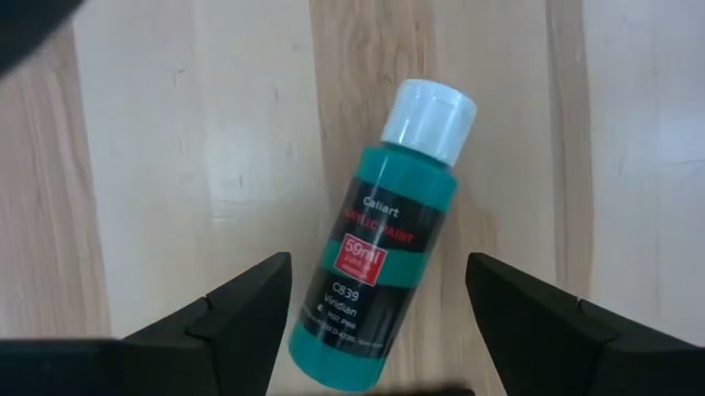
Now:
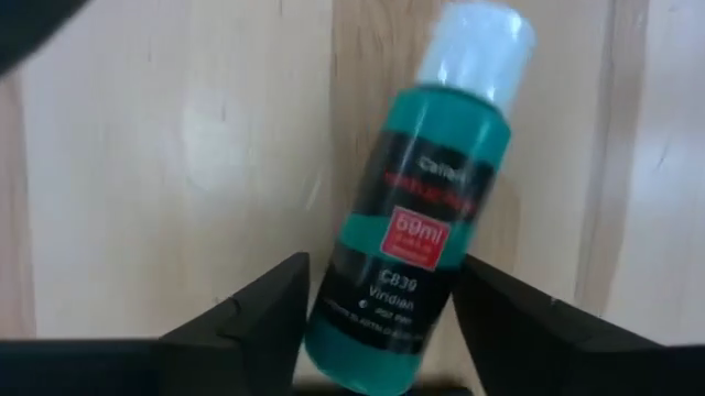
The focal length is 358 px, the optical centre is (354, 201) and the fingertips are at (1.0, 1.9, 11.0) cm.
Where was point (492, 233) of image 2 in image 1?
[474, 243]
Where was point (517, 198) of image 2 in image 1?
[492, 214]
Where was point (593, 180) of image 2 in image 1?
[558, 193]
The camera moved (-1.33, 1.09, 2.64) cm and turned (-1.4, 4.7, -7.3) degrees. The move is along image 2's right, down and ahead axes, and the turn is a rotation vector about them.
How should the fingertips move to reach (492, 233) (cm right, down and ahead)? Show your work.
Same point in image 1: (474, 243)
Lens distortion: small
Corrected for the turn = (474, 243) rotated by (1.4, -4.7, 7.3) degrees = (436, 246)
Shift in x = 436 - 492 = -56 px
Pixels from centre = 436 - 354 = 82 px
Depth = (focal length * move right - pixels from centre * move ahead) / shift = (358 * (-1.33) - 82 * 2.64) / (-56) = (-476.14 - 216.48) / (-56) = -692.62 / (-56) = 12.4 cm
Right of the camera = (x - centre x) * depth / focal length = (492 - 354) * 12.4 / 358 = 4.8 cm
Down from the camera = (y - centre y) * depth / focal length = (233 - 201) * 12.4 / 358 = 1.1 cm
From the fingertips = (right, down, depth) - fingertips = (4.8, 1.1, 12.4) - (1.0, 1.9, 11.0) = (3.8, -0.8, 1.4) cm
If I closed now, would that point be between the fingertips? no
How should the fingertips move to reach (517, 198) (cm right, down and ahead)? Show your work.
Same point in image 1: (492, 214)
Lens distortion: small
Corrected for the turn = (492, 214) rotated by (1.4, -4.7, 7.3) degrees = (457, 220)
Shift in x = 457 - 517 = -60 px
Pixels from centre = 457 - 354 = 103 px
Depth = (focal length * move right - pixels from centre * move ahead) / shift = (358 * (-1.33) - 103 * 2.64) / (-60) = (-476.14 - 271.92) / (-60) = -748.06 / (-60) = 12.5 cm
Right of the camera = (x - centre x) * depth / focal length = (517 - 354) * 12.5 / 358 = 5.7 cm
Down from the camera = (y - centre y) * depth / focal length = (198 - 201) * 12.5 / 358 = -0.1 cm
From the fingertips = (right, down, depth) - fingertips = (5.7, -0.1, 12.5) - (1.0, 1.9, 11.0) = (4.7, -2.0, 1.5) cm
If I closed now, would that point be between the fingertips? no
